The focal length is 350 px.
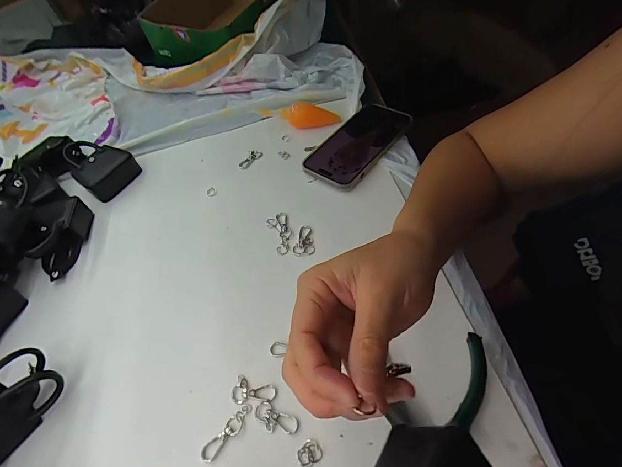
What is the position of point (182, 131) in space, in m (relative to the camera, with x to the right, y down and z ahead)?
(-0.205, -0.163, 0.554)

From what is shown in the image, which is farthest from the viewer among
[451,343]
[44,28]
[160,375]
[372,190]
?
[44,28]

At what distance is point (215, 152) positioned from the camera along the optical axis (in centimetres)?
52.3

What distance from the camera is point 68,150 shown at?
51.4cm

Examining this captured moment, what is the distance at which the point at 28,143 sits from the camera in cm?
61.6

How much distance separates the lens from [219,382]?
0.368 m

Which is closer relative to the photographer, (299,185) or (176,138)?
(299,185)

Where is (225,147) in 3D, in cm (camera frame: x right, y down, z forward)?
(-13.1, -13.2, 53.0)

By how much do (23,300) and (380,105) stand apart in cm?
53.2

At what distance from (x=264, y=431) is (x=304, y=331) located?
161mm

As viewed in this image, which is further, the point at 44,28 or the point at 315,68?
the point at 44,28

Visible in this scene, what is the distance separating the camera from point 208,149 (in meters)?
0.528

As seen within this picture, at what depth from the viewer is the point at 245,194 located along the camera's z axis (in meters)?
0.464

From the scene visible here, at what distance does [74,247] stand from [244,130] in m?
0.285

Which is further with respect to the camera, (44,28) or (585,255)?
(44,28)

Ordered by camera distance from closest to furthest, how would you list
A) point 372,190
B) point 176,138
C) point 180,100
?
point 372,190 → point 176,138 → point 180,100

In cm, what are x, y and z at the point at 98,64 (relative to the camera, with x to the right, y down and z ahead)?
(-43.4, -34.5, 70.8)

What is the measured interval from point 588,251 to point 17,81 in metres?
1.195

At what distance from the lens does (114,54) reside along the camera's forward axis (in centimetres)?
74.7

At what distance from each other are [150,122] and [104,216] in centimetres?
20.6

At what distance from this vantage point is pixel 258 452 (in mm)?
279

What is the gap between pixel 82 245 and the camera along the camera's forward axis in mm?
454

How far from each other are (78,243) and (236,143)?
25.4 cm
